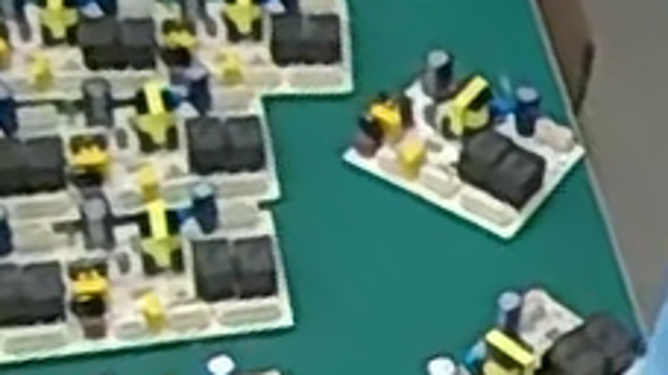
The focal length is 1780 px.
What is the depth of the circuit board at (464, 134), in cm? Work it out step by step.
Endpoints: (372, 97), (558, 188)
Physical size ≈ 8.6 cm
Apparent size = √((558 - 372)² + (188 - 97)²) = 207 px
Distance from the camera = focal length × physical size / apparent size = 1780 × 8.6 / 207 = 74.0 cm
